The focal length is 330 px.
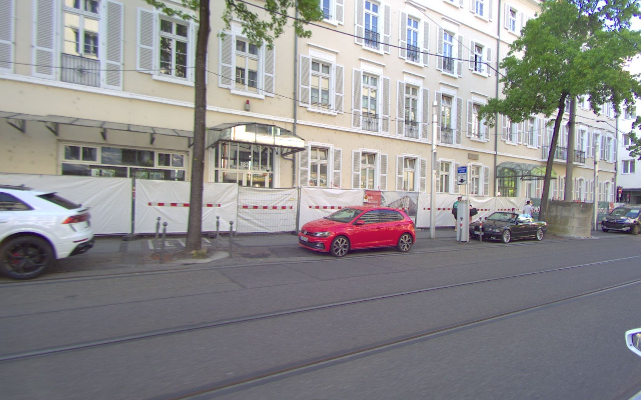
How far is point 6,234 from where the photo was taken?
6.19 meters

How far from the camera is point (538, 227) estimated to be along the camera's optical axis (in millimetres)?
15784

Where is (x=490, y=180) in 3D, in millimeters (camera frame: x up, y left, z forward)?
(1452, -11345, 22286)

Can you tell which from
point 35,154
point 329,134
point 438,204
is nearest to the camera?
point 35,154

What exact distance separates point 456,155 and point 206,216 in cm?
1551

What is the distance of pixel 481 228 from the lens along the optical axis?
47.1 ft

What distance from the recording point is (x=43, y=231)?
626 cm

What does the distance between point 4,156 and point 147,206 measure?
412cm

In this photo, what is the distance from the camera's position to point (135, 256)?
317 inches

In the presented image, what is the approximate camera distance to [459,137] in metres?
20.6

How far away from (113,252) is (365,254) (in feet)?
22.4

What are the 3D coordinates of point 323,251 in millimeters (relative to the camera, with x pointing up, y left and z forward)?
(-1429, -17, 9894)

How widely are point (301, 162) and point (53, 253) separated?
9.97 m

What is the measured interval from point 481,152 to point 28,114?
22.7 metres

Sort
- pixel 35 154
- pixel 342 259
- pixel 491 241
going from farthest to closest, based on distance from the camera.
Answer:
pixel 491 241 → pixel 35 154 → pixel 342 259

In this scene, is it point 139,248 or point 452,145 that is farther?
point 452,145

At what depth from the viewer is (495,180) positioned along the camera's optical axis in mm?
22664

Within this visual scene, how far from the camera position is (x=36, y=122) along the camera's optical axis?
405 inches

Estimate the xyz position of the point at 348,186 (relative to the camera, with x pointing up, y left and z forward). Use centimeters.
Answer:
(75, -128, 1639)

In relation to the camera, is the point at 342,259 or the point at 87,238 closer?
the point at 87,238

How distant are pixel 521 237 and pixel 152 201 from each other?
1573cm

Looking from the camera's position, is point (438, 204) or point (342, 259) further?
point (438, 204)

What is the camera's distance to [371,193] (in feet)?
52.8
